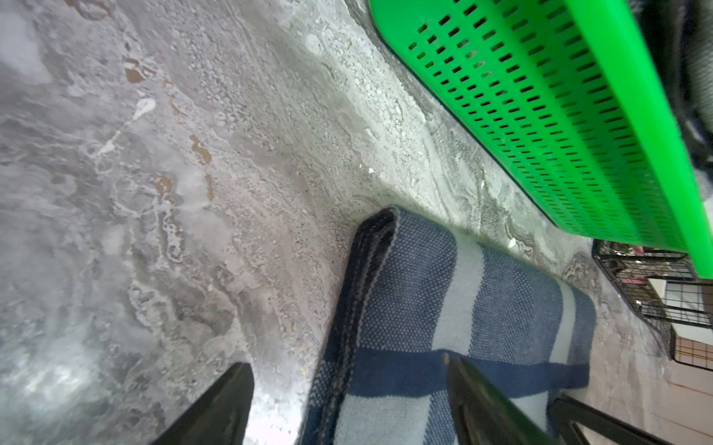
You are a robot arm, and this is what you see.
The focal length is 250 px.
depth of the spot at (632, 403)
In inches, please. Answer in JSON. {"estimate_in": 14.1}
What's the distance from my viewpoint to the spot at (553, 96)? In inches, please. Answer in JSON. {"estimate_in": 4.9}
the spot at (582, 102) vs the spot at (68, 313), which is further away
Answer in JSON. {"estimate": "spot at (582, 102)"}
